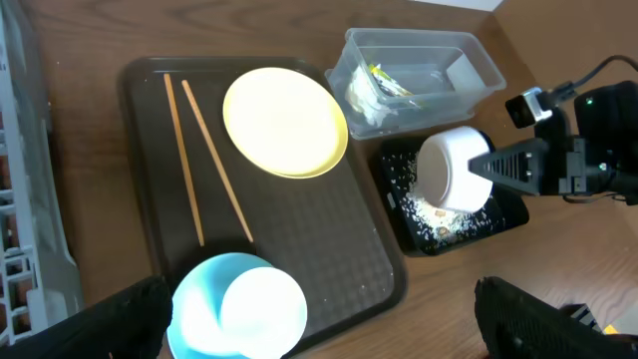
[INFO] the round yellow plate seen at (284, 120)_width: 0.184 meters
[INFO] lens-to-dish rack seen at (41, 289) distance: 0.219 meters
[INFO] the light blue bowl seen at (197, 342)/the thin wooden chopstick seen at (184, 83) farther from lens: the thin wooden chopstick
